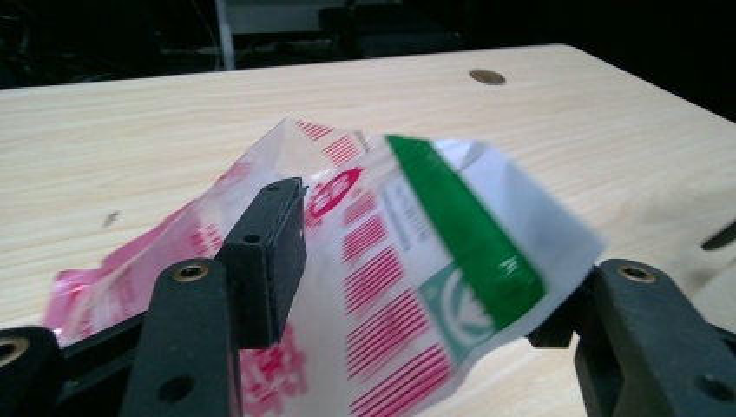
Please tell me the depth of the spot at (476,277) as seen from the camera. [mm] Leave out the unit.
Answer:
85
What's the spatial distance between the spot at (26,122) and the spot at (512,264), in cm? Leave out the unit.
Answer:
41
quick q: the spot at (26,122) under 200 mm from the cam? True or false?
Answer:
false
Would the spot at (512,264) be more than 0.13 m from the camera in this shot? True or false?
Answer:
false
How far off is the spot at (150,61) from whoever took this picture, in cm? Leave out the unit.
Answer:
140
